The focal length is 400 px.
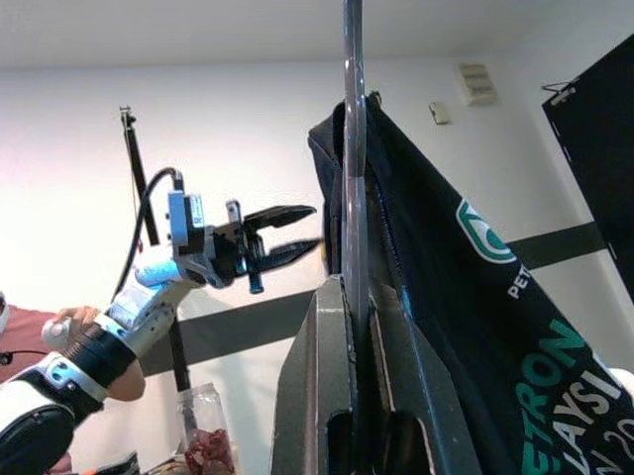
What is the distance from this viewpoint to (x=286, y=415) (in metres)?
0.064

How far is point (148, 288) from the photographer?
0.394 m

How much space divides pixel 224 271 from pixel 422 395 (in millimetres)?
344

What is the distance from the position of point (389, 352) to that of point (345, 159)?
0.050 meters

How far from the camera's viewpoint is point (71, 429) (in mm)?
342

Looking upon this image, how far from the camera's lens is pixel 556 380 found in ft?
0.533

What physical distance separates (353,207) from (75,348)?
14.79 inches

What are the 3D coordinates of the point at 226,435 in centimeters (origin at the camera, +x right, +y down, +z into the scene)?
(-22.4, 49.6, 97.2)

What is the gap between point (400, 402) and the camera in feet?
0.210

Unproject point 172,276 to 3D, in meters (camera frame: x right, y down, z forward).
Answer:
(-0.144, 0.043, 0.396)

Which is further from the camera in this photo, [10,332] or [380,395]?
[10,332]

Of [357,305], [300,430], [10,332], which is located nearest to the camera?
[300,430]

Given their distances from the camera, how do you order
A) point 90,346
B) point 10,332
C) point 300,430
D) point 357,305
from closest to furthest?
point 300,430
point 357,305
point 90,346
point 10,332

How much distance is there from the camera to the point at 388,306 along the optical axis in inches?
3.35

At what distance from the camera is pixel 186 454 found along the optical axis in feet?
3.093

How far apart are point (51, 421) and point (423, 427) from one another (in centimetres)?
37.3

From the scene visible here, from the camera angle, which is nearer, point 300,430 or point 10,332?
point 300,430

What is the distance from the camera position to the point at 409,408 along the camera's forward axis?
2.49 inches

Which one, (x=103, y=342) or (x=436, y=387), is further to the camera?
(x=103, y=342)

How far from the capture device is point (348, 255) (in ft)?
0.303

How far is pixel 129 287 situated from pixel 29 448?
14.7 cm

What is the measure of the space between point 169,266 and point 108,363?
105 millimetres

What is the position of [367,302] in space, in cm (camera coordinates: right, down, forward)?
(1.0, 1.5, 8.5)
